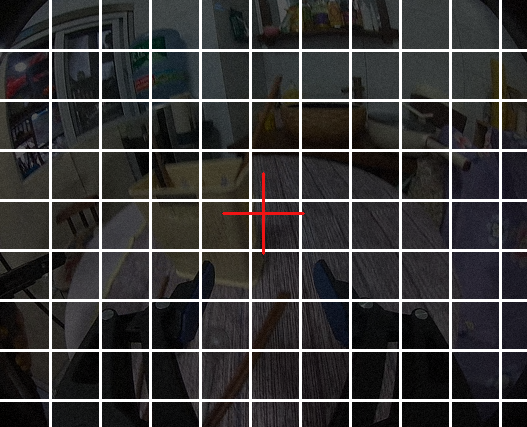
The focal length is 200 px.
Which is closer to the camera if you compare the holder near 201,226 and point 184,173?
holder near 201,226
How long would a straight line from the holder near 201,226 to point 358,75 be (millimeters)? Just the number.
1090
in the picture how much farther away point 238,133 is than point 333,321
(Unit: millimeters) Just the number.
868
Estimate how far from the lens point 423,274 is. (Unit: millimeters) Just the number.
225
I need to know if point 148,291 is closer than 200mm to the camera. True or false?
false
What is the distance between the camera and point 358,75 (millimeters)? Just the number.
793
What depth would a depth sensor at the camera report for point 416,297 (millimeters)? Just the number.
198
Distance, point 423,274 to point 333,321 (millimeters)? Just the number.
260
